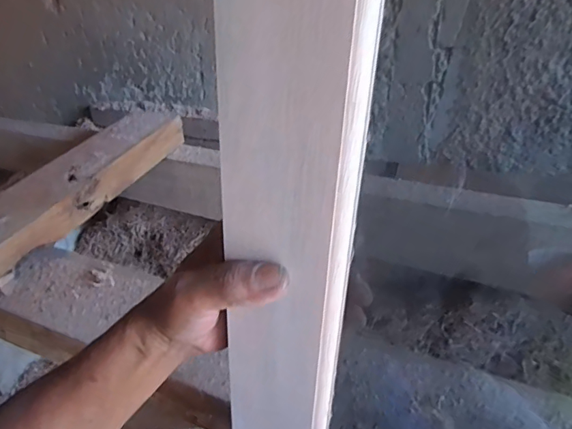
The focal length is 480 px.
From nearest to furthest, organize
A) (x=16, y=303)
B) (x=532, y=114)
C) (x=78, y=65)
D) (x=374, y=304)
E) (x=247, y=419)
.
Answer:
(x=247, y=419)
(x=16, y=303)
(x=532, y=114)
(x=374, y=304)
(x=78, y=65)

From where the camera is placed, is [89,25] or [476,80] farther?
[89,25]

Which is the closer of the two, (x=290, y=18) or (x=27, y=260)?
(x=290, y=18)

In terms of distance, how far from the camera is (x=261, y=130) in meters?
0.23

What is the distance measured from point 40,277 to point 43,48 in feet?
2.94

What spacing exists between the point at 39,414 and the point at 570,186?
0.91 metres

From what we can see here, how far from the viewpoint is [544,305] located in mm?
1035

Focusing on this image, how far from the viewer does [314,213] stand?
0.24 metres

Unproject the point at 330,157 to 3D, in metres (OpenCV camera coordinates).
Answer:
(0.019, -0.026, 0.226)

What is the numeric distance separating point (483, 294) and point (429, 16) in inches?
21.43

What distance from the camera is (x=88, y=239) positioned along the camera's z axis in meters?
1.34

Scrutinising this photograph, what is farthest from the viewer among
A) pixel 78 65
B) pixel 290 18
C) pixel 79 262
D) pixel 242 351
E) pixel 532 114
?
pixel 78 65

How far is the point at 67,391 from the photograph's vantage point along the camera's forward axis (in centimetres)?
32.8

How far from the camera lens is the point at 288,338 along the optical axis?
0.960 feet

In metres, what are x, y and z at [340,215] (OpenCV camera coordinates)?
(0.025, 0.001, 0.242)

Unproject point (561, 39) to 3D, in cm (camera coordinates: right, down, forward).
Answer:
(42.9, -27.6, 84.1)

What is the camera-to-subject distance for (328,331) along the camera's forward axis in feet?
0.93

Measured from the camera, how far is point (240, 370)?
32.5 cm

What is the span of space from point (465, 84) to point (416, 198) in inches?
11.31

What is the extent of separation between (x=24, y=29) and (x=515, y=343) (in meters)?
1.42

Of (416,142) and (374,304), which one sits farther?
(374,304)

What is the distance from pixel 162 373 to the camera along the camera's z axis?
0.34m

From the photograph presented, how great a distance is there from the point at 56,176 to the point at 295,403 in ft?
1.96
